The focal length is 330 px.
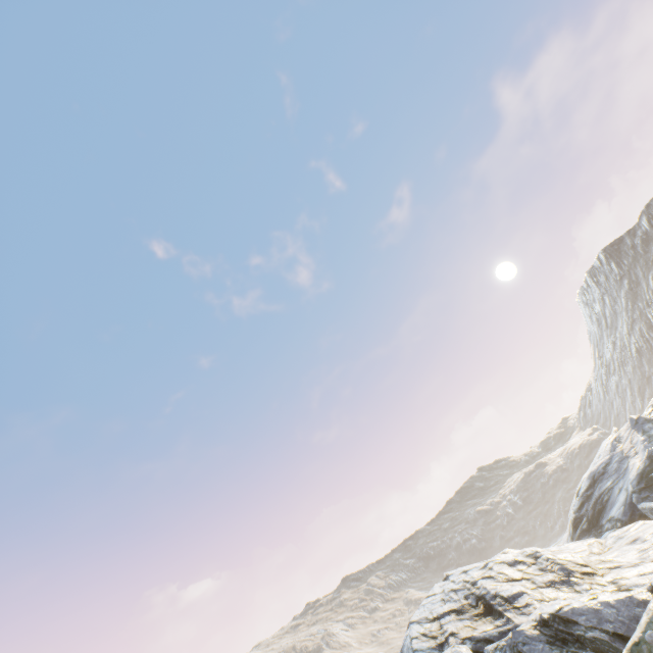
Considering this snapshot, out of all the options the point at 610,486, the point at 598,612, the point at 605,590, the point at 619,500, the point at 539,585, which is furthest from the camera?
the point at 610,486

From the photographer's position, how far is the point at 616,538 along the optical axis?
20.0 m

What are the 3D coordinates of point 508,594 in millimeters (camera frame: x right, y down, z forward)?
(8411, 12369, 15078)

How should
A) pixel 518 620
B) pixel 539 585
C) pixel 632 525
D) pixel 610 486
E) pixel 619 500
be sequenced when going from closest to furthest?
1. pixel 518 620
2. pixel 539 585
3. pixel 632 525
4. pixel 619 500
5. pixel 610 486

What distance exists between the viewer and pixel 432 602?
61.4ft

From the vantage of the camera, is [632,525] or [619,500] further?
[619,500]

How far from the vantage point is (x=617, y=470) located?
25.4m

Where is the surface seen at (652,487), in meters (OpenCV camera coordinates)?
(20.42, 10.07, 20.45)

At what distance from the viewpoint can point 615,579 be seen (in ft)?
46.4

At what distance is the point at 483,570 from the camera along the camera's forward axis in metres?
19.1

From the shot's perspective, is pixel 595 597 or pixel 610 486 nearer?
pixel 595 597

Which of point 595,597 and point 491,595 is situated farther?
point 491,595

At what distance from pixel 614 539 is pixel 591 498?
345 inches

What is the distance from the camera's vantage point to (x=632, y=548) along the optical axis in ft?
54.0

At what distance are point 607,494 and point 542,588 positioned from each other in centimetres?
1585

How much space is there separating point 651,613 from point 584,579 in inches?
325

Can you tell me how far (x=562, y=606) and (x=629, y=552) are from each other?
29.2 ft

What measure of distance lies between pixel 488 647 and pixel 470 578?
7.63 meters

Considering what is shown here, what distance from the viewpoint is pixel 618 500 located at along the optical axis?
23.6 meters

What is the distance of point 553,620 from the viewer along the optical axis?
35.5 feet

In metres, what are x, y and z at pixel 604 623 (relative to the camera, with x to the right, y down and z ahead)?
(8.54, 9.13, 10.02)

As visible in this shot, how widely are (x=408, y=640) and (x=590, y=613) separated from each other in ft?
31.2

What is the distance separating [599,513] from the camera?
85.5 feet
